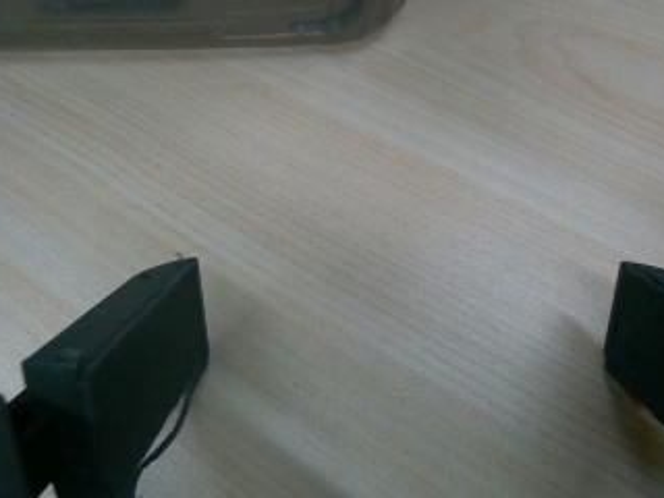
Input: Camera distance of the surface at (208, 382)? Roughly is fine.
Output: 10 cm
Input: Is the surface at (436, 189) at less than 7 cm from the camera?
Output: No
Input: Say the depth of the surface at (148, 301). Roughly is fine.
Output: 7 cm
Input: How do the surface at (140, 92) and the surface at (409, 200) compare, which is closer to the camera?
Output: The surface at (409, 200)
Input: Where along the depth axis is the surface at (586, 52), counting from the camera? Roughly is fine.
Output: 14 cm
Input: Give me the direct distance from the surface at (586, 52) to the surface at (46, 36). Roughly is fine.
Output: 18 cm
